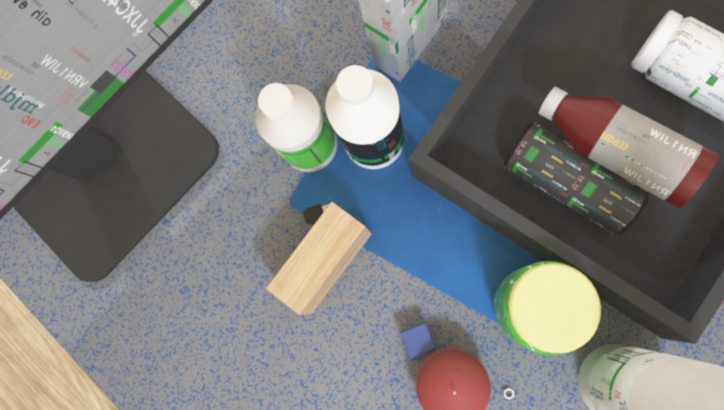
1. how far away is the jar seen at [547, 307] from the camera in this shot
0.494 meters
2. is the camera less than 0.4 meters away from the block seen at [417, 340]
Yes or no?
No
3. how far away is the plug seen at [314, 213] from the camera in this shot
0.630 meters
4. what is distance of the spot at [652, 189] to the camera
0.529 meters
